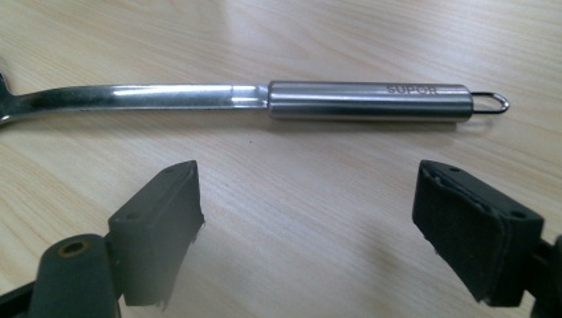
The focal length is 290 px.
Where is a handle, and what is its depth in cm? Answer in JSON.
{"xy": [389, 102], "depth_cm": 14.1}
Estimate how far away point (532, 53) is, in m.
0.172
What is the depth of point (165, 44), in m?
0.184
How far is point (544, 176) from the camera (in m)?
0.132
